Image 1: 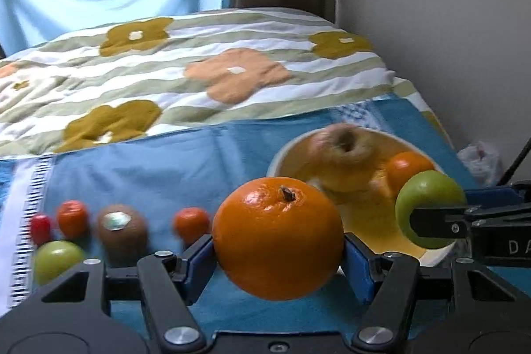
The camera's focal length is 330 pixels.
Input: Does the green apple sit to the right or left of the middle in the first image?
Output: left
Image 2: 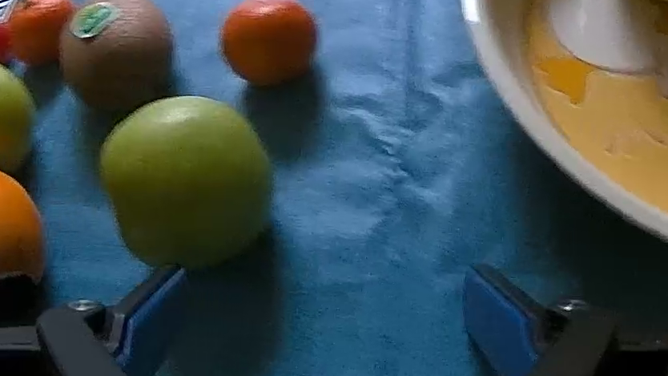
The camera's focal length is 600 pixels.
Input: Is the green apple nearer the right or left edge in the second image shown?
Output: left
